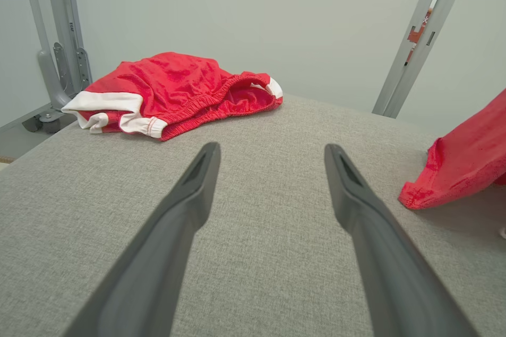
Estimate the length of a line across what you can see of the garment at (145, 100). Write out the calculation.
Physical span ~ 27.0 cm
Endpoints: (76, 116), (265, 73)
Span in the image = sqrt((265 - 76)**2 + (116 - 73)**2) = 194 px
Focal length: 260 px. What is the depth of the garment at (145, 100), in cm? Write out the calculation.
Distance from the camera = focal length * physical span / span in the image = 260 * 27.0 / 194 = 36.2 cm
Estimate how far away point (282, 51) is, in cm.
74.1
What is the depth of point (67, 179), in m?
0.24
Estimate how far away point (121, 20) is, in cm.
79.1
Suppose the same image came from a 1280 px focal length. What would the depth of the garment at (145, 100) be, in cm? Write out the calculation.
Distance from the camera = focal length * physical span / span in the image = 1280 * 27.0 / 194 = 178.1 cm
